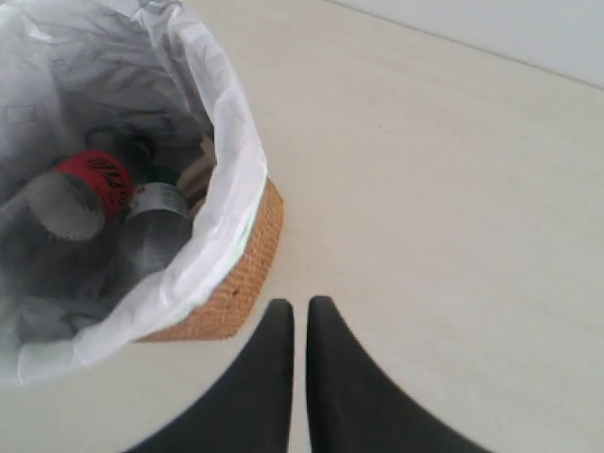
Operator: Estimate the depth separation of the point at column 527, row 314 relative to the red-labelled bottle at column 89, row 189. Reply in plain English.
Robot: Estimated 82mm.
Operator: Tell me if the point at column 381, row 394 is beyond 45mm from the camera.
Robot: yep
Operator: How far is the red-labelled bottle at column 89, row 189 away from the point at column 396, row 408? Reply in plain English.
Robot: Around 330mm.
